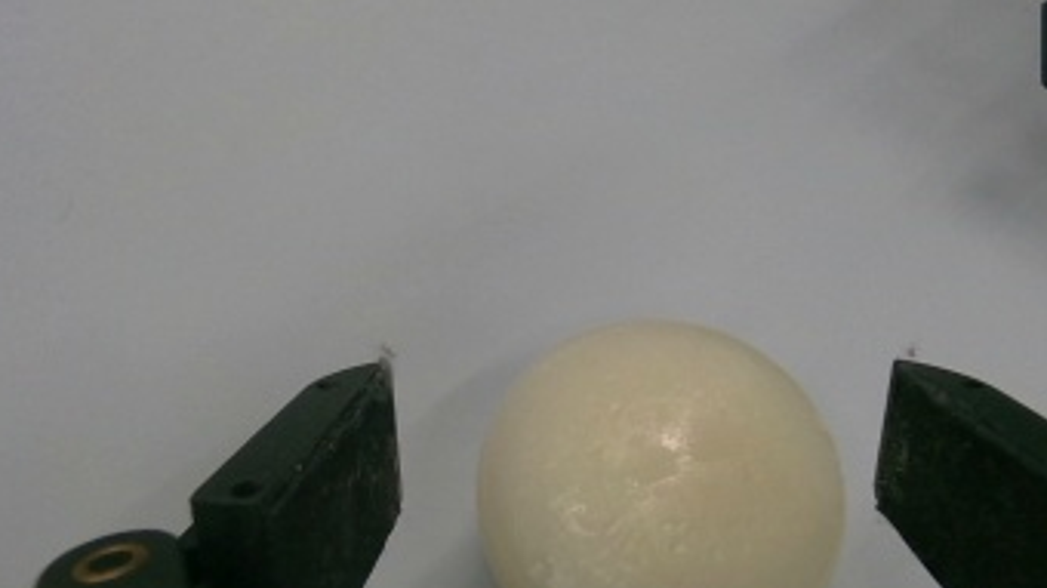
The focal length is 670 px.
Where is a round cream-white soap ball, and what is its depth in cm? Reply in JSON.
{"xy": [663, 475], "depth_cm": 11.3}
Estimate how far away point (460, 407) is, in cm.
15.7
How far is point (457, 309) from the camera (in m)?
0.17
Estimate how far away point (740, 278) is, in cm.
18.2
